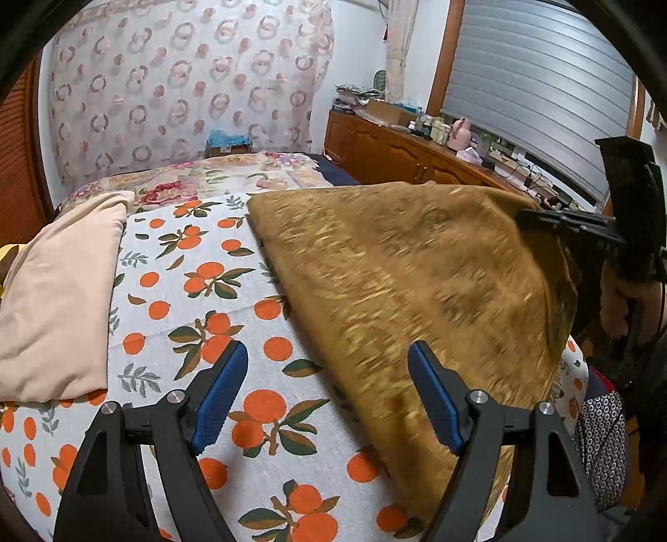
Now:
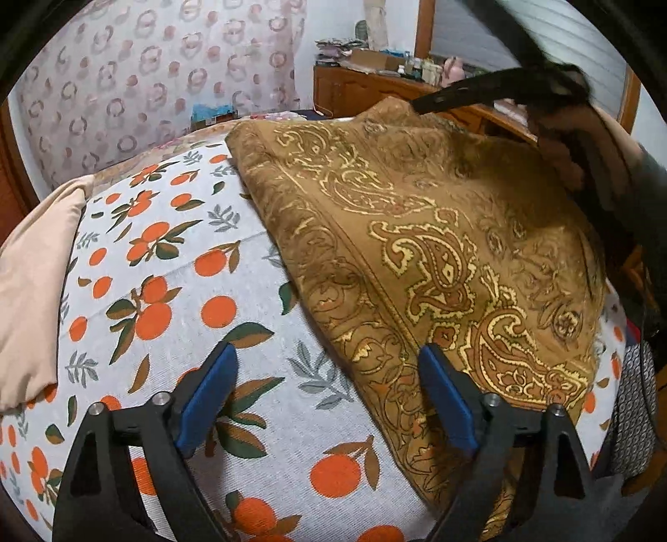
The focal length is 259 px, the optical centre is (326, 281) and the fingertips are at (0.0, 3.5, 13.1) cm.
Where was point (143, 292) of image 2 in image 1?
[207, 324]
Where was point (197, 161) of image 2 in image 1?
[240, 208]
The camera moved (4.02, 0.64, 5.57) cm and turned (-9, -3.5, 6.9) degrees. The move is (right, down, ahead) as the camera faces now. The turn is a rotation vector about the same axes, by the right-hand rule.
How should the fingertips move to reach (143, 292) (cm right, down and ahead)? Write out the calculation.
Match in image 1: (207, 324)
Lens distortion: too large to triangulate
Depth by eye ≈ 13.7 cm
Right of the camera ≈ -11.9 cm
Down from the camera ≈ 0.7 cm
Offset = (right, down, depth) - fingertips = (-11.9, 0.7, 13.7) - (0.0, 3.5, 13.1) = (-11.9, -2.8, 0.6) cm
Between the fingers? no
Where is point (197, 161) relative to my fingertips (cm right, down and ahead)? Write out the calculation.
Match in image 1: (240, 208)
Lens distortion: too large to triangulate
Depth by eye ≈ 23.1 cm
Right of the camera ≈ -13.9 cm
Down from the camera ≈ -13.0 cm
Offset = (right, down, depth) - fingertips = (-13.9, -13.0, 23.1) - (0.0, 3.5, 13.1) = (-13.9, -16.5, 10.0) cm
Between the fingers? no
